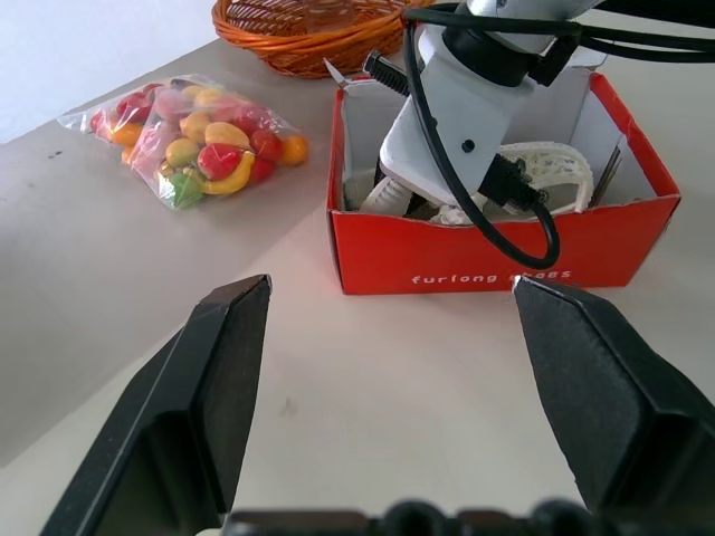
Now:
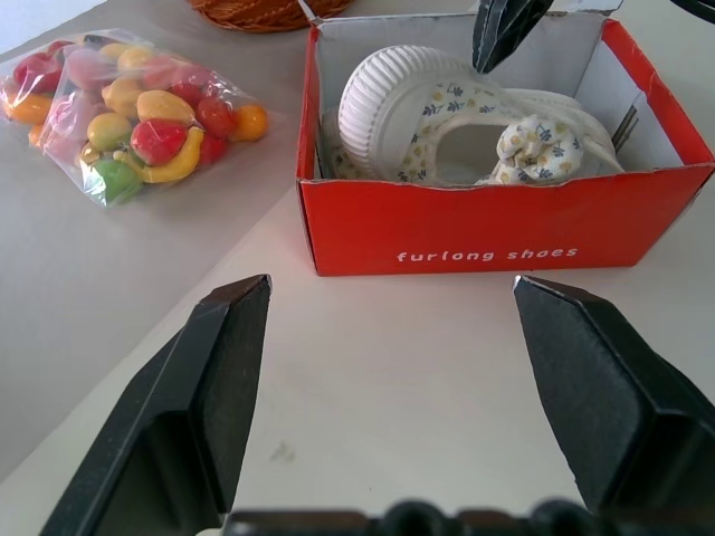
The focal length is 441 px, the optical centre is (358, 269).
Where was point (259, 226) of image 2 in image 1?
[292, 233]
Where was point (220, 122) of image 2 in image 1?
[269, 148]
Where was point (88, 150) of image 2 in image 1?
[165, 166]
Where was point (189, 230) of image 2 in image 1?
[236, 234]
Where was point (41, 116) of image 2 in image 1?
[133, 140]
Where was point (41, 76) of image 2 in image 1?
[137, 109]
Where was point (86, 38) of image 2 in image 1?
[173, 81]
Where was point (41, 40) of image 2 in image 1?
[140, 82]
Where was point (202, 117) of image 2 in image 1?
[255, 144]
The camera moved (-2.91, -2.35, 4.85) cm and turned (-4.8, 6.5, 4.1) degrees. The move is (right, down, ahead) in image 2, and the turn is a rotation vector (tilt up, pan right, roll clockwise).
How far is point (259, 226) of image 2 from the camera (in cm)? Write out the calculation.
Match in image 1: (292, 233)
Lens distortion: small
Without the rotation = (292, 233) rotated by (4.8, -6.5, -4.1) degrees = (235, 201)
Disparity in y = 201 − 226 = -25 px
Pixels from centre = 201 − 269 = -68 px
Depth = (focal length × move down − pixels from centre × move ahead) / disparity = (441 × (-2.35) − (-68) × 4.85) / (-25) = (-1036.35 − (-329.8)) / (-25) = -706.55 / (-25) = 28.3 cm
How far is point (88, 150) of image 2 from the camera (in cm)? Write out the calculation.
Match in image 1: (165, 166)
Lens distortion: small
Without the rotation = (165, 166) rotated by (4.8, -6.5, -4.1) degrees = (88, 136)
Disparity in y = 136 − 150 = -14 px
Pixels from centre = 136 − 269 = -133 px
Depth = (focal length × move down − pixels from centre × move ahead) / disparity = (441 × (-2.35) − (-133) × 4.85) / (-14) = (-1036.35 − (-645.05)) / (-14) = -391.3 / (-14) = 27.9 cm
